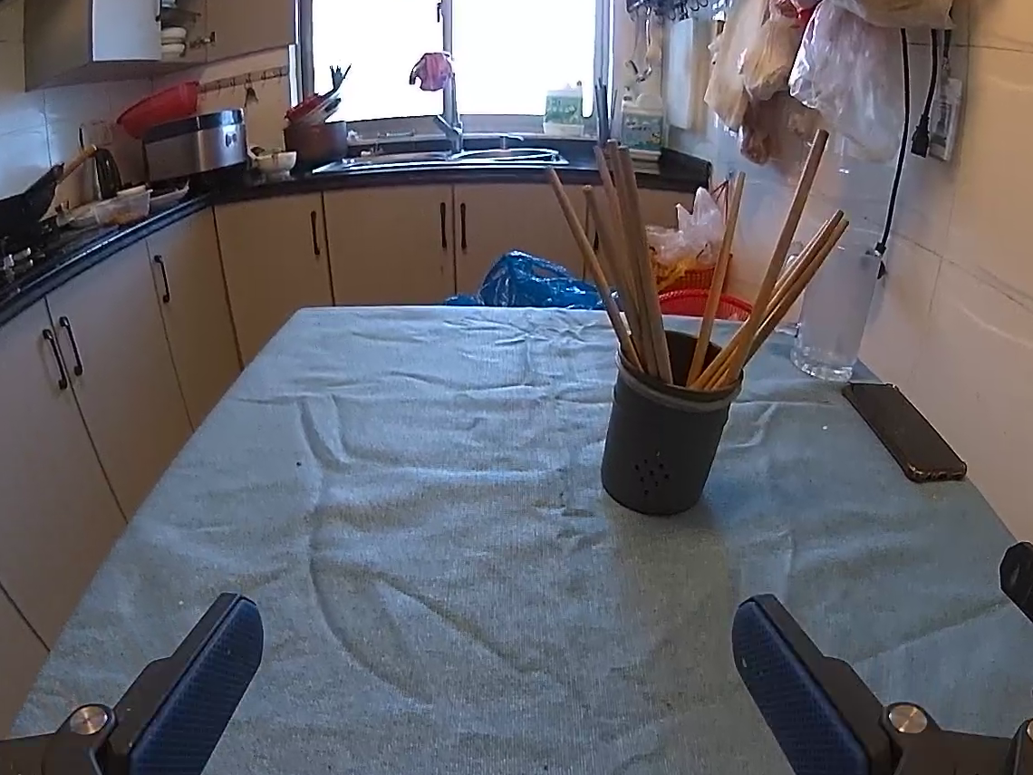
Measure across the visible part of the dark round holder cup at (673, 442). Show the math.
True span ≈ 7.1 cm
Opposite edges: (608, 430), (716, 450)
Span in the image = √((716 - 608)² + (450 - 430)²) = 110 px
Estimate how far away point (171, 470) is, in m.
0.378
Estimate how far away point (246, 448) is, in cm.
41.0
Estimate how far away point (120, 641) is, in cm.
24.6
